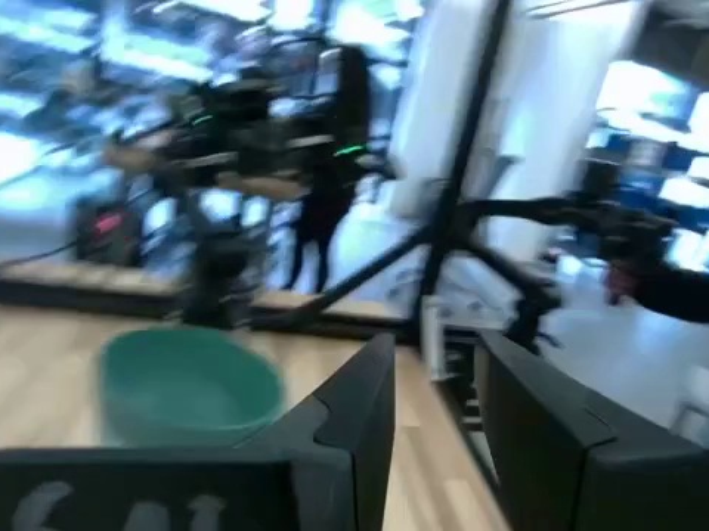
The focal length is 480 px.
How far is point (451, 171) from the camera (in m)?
0.826
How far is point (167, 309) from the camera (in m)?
0.802
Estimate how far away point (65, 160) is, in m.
4.393
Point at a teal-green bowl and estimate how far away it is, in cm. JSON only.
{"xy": [192, 391], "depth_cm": 42.7}
